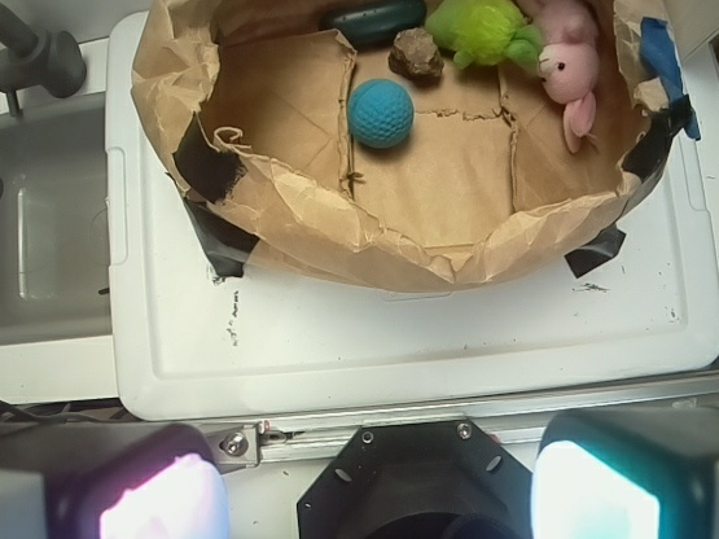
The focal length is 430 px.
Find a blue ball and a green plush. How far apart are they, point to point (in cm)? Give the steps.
Blue ball: pixel (380, 108), depth ≈ 24.7 cm
Green plush: pixel (486, 30), depth ≈ 24.3 cm
Offset across the image ≈ 7.8 cm
Depth offset = 24.7 − 24.3 = 0.4 cm
Total distance = √(offset across the image² + depth offset²) = √(7.8² + 0.4²) = 7.8 cm
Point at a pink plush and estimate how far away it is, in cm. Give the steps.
Pixel: (568, 69)
Opposite edges: (540, 72), (598, 54)
Span in pixels = √((598 − 540)² + (72 − 54)²) = 61 px
Physical span ≈ 3.7 cm
Depth = focal length × physical span ÷ span in pixels = 430 × 3.7 ÷ 61 = 26.1 cm
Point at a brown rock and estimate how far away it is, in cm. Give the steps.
Pixel: (415, 58)
Opposite edges: (392, 46), (441, 62)
Span in pixels = √((441 − 392)² + (62 − 46)²) = 52 px
Physical span ≈ 3.3 cm
Depth = focal length × physical span ÷ span in pixels = 430 × 3.3 ÷ 52 = 27.3 cm
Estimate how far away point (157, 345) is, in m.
0.28
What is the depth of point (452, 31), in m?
0.26
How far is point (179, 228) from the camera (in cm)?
28.5
